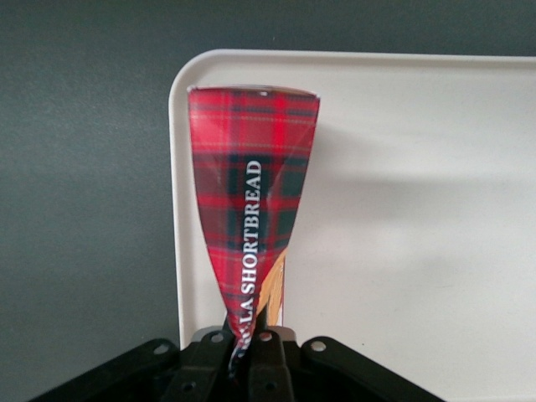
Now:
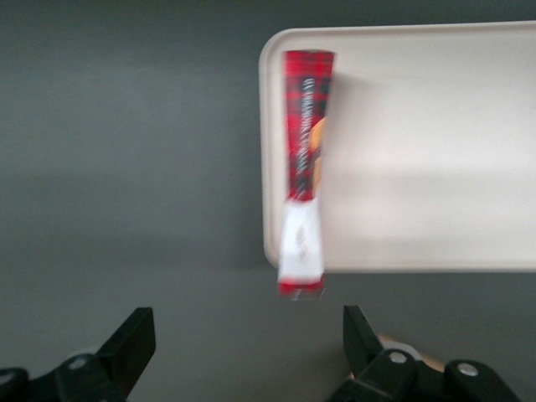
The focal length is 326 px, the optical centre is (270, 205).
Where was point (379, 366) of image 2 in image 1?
on the gripper
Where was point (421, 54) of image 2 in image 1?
[425, 97]
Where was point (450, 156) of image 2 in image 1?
[467, 249]
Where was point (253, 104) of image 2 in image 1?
[161, 167]
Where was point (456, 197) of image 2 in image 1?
[475, 308]
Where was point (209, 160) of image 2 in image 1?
[90, 256]
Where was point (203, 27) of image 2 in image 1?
[73, 40]
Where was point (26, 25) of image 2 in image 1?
out of view
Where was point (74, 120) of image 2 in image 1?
out of view
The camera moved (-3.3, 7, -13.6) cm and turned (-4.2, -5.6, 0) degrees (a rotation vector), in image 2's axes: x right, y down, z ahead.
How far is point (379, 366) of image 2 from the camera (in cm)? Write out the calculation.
In image 1: it moves with the camera, so can't triangulate
Depth ≈ 9.9 cm
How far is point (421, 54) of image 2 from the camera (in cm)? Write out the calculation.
In image 1: (425, 97)
Lens distortion: small
Without the rotation = (425, 97) rotated by (4.2, 5.6, 0) degrees = (471, 63)
Shift in x = 471 − 421 = 50 px
Pixels from centre = 471 − 270 = 201 px
Depth = (focal length × move right − pixels from centre × move ahead) / shift = (326 × (-3.3) − 201 × (-13.6)) / 50 = (-1075.8 − (-2733.6)) / 50 = 1657.8 / 50 = 33.2 cm
